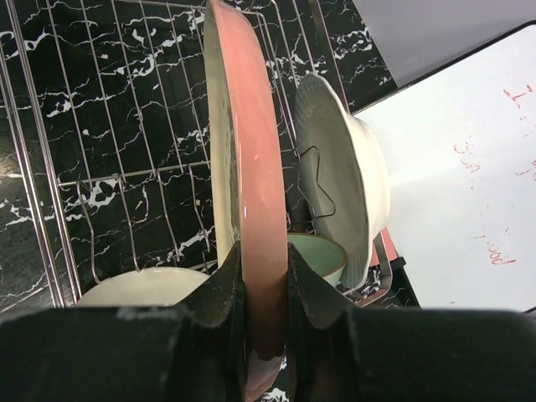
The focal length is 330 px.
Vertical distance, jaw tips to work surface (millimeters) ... 239
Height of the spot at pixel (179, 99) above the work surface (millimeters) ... 0
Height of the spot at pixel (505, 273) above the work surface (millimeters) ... 97
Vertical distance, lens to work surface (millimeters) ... 371
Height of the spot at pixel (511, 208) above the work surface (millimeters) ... 131
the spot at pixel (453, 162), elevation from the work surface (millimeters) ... 109
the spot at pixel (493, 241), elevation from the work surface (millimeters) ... 103
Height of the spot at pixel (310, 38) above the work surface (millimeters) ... 0
